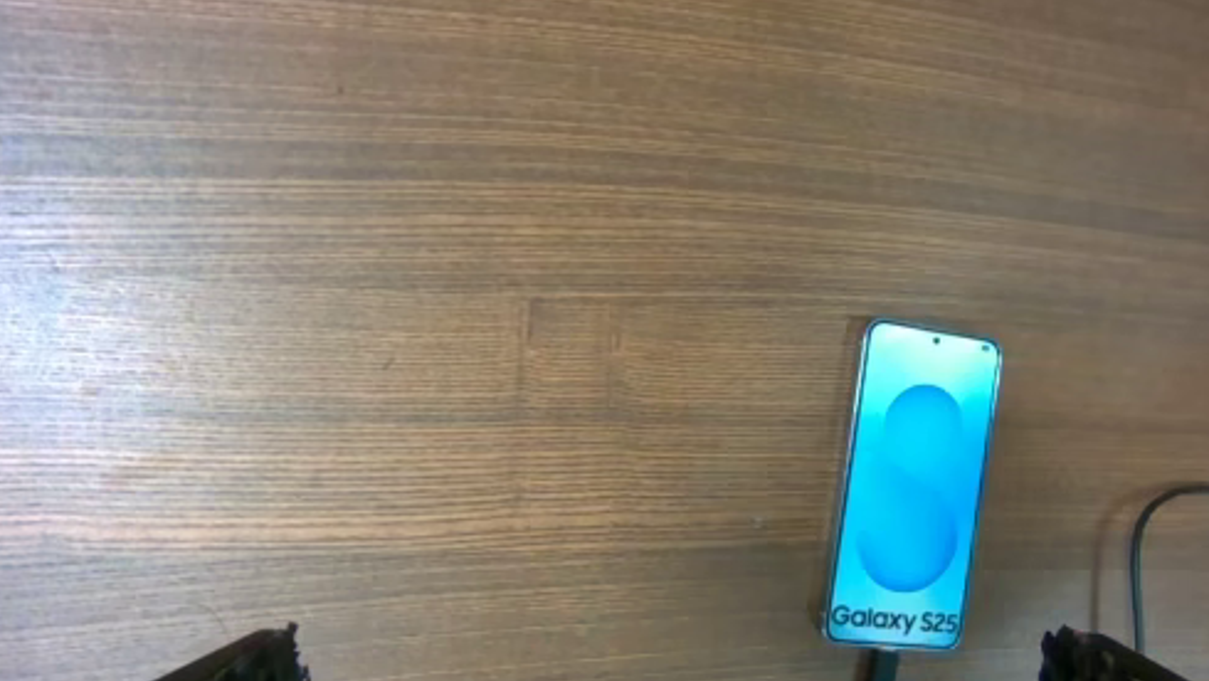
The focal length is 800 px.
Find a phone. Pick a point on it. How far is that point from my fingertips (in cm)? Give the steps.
Where the fingertips would meet: at (681, 668), depth ≈ 9.5 cm
Phone: at (904, 534), depth ≈ 36.4 cm
Ahead = object depth − fingertip depth = 36.4 − 9.5 = 26.9 cm
Right of the fingertips ≈ 9.9 cm
Down from the fingertips ≈ 3.4 cm
Straight-line distance = √(ahead² + right² + down²) = √(26.9² + 9.9² + 3.4²) = 28.9 cm
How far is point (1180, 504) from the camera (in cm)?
41.6
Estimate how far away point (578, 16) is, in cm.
32.7
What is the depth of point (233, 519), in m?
0.297
